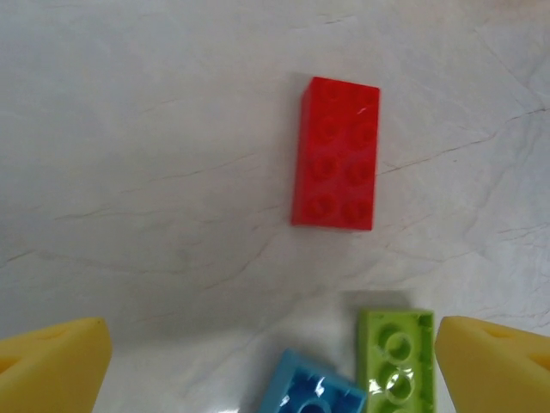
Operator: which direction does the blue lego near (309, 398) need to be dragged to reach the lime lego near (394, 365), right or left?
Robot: right
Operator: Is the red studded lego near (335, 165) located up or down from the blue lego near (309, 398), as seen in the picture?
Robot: up
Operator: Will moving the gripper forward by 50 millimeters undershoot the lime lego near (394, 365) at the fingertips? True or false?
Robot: False.
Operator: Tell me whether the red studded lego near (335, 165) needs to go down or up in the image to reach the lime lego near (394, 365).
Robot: down
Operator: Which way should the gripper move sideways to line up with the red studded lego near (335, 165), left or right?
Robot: right
